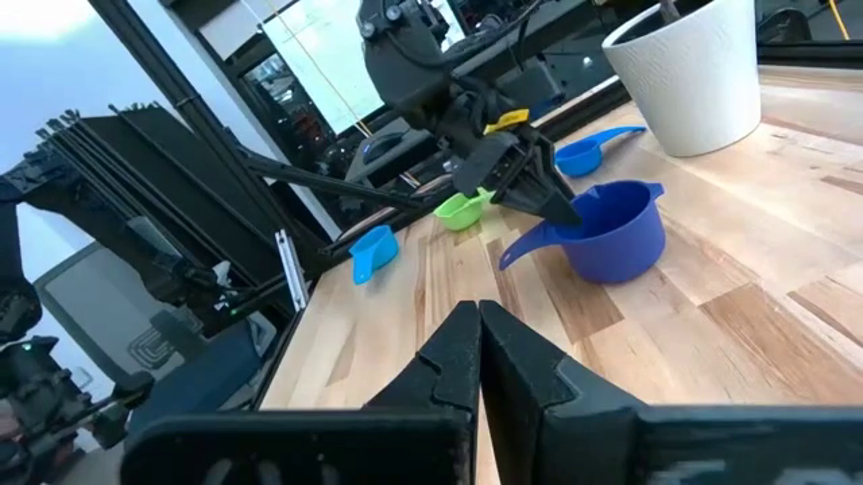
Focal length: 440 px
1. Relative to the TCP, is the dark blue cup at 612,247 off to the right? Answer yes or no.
Yes.
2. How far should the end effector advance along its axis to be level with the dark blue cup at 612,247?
218 millimeters.
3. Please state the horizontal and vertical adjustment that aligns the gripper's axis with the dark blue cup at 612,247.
123 millimeters to the right and 65 millimeters down.
